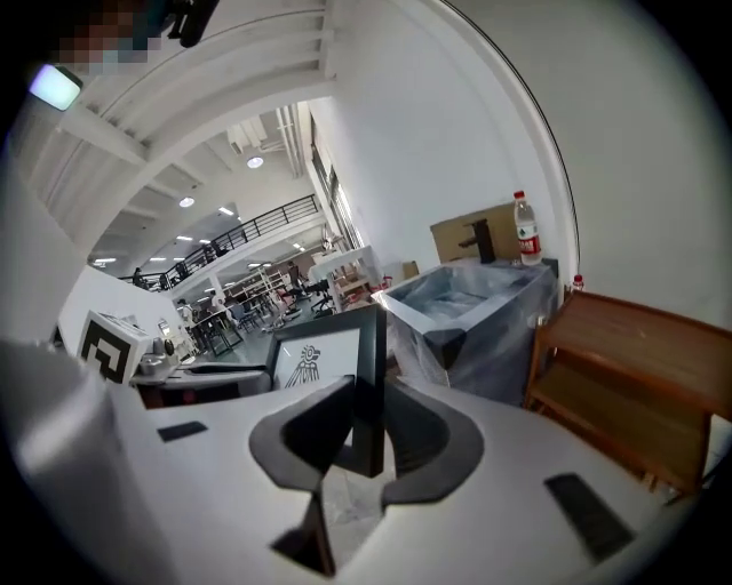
What depth does the camera see the spot at (456, 243) at (cm)? Roughly is fine. Say it as you would aloud. Answer: Eighty-five centimetres.
Give me the range from the camera to the spot at (450, 226). Report lengths in cm. Roughly is fine. Say it as you would aloud. Answer: Eighty-five centimetres.
Is the spot at (380, 145) nearer than 200 centimetres to the camera or not? Answer: Yes.
If I'm looking through this camera, how far away is the spot at (342, 139) (cm)? Roughly is fine. Say it as you would aloud. Answer: One hundred sixty-four centimetres.
What's the camera's distance to the spot at (454, 237) (cm)? Roughly is fine. Say it as you would aloud. Answer: Eighty-five centimetres.
I'm trying to figure out if the spot at (325, 303) or the spot at (491, 267) is closer to the camera. Which? Answer: The spot at (491, 267).
